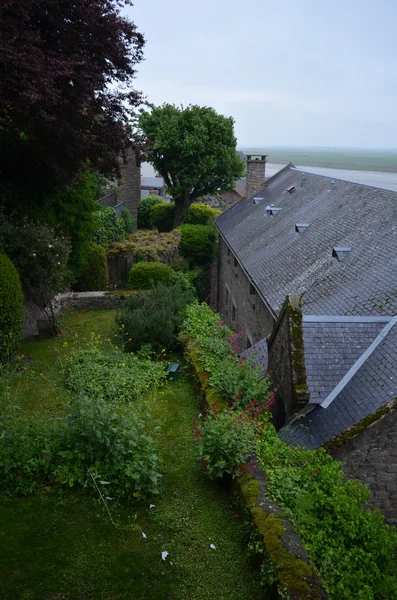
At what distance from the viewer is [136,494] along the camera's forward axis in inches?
230

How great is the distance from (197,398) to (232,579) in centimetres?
452

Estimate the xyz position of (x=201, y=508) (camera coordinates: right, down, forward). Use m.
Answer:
(0.04, 2.80, 5.97)

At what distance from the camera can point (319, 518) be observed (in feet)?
18.4

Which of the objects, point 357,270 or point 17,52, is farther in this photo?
point 357,270

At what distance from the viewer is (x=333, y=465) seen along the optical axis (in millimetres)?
6211

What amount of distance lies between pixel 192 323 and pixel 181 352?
84 centimetres

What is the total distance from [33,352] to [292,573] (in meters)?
8.76

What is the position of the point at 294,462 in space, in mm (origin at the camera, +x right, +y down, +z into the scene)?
(1402, 2373, 6496)

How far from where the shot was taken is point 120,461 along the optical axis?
19.8 ft

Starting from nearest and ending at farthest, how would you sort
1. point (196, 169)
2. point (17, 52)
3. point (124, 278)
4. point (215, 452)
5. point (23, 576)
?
point (23, 576) < point (215, 452) < point (17, 52) < point (124, 278) < point (196, 169)

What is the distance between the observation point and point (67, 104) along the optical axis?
31.9ft

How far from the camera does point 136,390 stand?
9.04 meters

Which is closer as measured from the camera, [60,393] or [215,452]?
[215,452]

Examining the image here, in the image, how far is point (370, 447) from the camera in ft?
22.5

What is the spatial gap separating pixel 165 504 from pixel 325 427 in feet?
9.32

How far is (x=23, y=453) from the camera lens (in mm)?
6125

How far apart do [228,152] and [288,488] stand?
1106 inches

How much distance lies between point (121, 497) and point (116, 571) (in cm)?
112

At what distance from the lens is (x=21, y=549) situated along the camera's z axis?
5016mm

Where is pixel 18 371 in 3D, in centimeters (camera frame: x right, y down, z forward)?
(-405, 161, 1001)

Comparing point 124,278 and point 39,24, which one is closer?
point 39,24

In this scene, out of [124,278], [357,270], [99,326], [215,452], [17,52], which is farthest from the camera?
[124,278]
